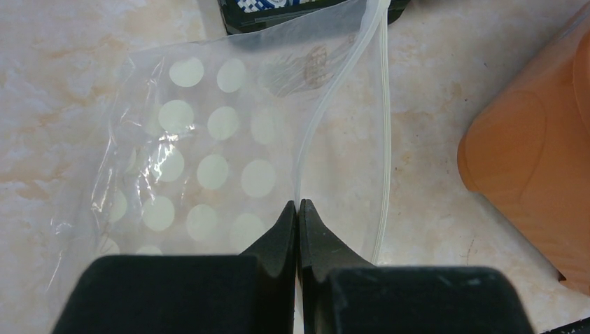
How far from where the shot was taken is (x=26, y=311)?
0.263 meters

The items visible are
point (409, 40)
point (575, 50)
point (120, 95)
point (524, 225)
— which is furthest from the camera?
point (409, 40)

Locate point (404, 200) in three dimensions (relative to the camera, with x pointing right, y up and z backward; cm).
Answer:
(11.8, -3.6, -32.1)

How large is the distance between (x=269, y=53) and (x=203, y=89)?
8.2cm

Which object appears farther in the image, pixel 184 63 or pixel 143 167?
pixel 184 63

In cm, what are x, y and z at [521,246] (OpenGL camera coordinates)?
(24.7, -8.7, -32.1)

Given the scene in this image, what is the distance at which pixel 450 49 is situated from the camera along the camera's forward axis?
0.371 meters

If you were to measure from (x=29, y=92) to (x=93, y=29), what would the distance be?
9.1 centimetres

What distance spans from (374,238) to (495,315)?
290 millimetres

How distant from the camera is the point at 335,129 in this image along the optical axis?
0.331m

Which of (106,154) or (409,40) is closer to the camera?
(106,154)

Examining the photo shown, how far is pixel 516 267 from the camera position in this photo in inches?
12.43

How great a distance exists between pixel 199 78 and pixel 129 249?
18.4 cm

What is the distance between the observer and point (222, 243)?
11.49 inches

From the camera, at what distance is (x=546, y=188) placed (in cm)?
22.9

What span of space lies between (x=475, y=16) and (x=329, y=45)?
209mm

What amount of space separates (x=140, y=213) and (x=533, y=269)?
0.411m

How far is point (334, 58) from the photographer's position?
34.5cm

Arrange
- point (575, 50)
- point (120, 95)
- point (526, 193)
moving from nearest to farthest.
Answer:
1. point (575, 50)
2. point (526, 193)
3. point (120, 95)

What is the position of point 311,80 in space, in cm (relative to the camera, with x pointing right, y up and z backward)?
(1.8, 9.7, -33.6)

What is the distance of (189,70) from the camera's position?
0.324 meters

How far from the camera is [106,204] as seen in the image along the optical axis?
28.9cm

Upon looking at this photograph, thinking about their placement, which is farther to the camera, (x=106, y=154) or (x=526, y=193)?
(x=106, y=154)
